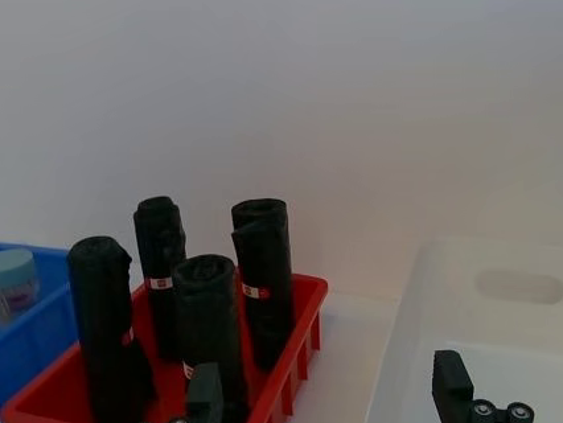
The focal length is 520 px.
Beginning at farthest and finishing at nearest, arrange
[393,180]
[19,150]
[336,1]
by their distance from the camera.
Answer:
[19,150] → [393,180] → [336,1]

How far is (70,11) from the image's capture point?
606 millimetres

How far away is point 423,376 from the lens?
0.465 meters

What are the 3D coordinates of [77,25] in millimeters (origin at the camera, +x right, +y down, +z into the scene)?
(-234, -214, 611)

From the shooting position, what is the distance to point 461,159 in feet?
1.705

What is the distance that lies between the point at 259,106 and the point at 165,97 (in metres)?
0.115

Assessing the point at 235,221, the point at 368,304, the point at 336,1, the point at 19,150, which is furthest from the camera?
the point at 19,150

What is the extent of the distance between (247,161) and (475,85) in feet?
0.852

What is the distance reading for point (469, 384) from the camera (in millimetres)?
145

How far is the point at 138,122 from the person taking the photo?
2.071ft

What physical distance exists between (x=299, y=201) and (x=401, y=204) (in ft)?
0.382

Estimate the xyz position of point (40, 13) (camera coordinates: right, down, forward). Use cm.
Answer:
(-28.0, -23.0, 62.1)

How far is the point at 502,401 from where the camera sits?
44.0 centimetres

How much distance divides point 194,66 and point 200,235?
20.8 centimetres

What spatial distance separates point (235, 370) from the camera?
365mm

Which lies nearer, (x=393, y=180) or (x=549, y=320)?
(x=549, y=320)

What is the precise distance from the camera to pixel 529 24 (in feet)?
1.492

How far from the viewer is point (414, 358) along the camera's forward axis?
48.3cm

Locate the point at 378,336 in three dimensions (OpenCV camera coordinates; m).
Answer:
(0.103, 0.132, 0.543)

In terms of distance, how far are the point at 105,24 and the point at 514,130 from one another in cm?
45.8

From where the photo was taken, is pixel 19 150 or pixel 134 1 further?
pixel 19 150

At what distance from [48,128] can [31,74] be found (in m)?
0.068

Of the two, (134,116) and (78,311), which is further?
(134,116)
